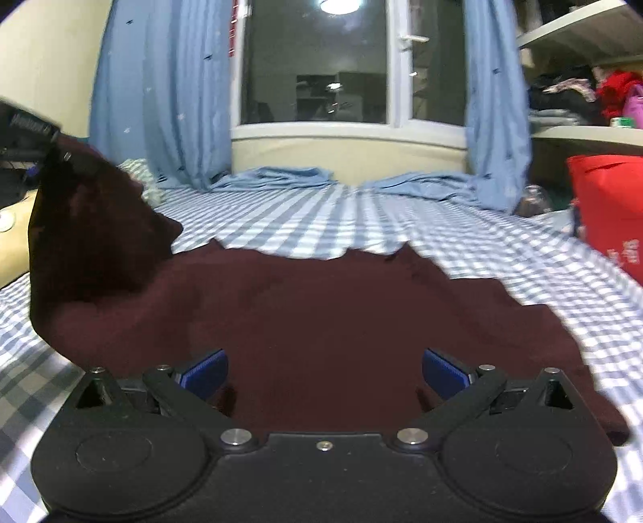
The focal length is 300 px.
[INFO] shallower of the spot at (301, 292) and the spot at (97, 123): the spot at (301, 292)
[INFO] the spot at (104, 117) depth value: 121.6 cm
[INFO] the spot at (104, 117) distance from the spot at (301, 292): 181.4 cm
[INFO] distance from the spot at (529, 161) to the spot at (566, 202): 22.6 cm
[INFO] spatial distance the spot at (459, 211) to the spot at (97, 123): 193.6 cm
[INFO] the spot at (529, 161) observed depth: 92.9 cm
[INFO] the spot at (459, 211) or the spot at (390, 126) farther away: the spot at (390, 126)
[INFO] depth at the spot at (566, 202): 89.6 cm
